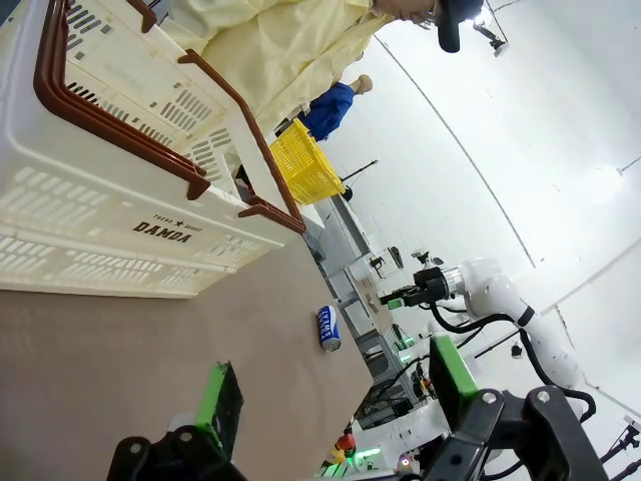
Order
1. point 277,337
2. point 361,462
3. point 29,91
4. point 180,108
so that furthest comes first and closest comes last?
point 361,462 > point 277,337 > point 180,108 > point 29,91

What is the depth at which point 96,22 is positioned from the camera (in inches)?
11.31

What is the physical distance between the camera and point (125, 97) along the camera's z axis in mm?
417

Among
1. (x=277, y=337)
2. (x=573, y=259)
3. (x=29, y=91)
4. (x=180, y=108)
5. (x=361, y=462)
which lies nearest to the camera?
(x=29, y=91)

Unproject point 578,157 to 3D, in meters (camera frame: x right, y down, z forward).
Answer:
(3.024, -1.032, 3.281)

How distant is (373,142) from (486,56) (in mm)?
1866

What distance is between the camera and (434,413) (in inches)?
43.42

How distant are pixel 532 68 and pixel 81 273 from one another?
15.854 ft

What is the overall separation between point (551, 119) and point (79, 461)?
4.657 metres

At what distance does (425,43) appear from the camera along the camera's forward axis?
398.8 cm

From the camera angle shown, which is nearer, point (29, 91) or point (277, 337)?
point (29, 91)

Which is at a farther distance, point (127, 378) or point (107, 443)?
point (127, 378)

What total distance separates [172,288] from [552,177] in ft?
13.722

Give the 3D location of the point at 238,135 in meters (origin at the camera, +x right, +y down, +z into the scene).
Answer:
(-0.109, -0.165, 0.509)

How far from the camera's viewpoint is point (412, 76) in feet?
13.212

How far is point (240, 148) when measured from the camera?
500 millimetres

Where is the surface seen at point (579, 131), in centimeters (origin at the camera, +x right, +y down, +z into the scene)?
(309.3, -135.5, 327.0)

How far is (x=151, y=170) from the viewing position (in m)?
0.213

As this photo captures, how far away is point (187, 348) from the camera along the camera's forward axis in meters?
0.477

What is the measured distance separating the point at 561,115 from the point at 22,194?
15.354 feet

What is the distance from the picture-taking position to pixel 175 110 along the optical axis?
1.597 feet

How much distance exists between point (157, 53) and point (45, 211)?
28.6 centimetres

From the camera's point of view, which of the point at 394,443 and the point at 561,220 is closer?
the point at 394,443
